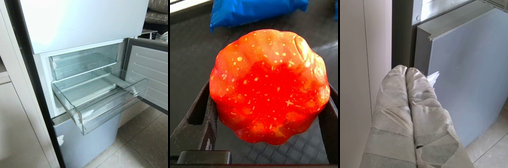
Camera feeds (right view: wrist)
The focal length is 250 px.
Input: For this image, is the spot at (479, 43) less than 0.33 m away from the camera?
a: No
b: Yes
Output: a
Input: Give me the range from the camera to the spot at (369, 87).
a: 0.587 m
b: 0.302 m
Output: a
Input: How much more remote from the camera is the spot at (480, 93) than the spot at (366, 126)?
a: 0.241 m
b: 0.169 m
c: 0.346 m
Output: a
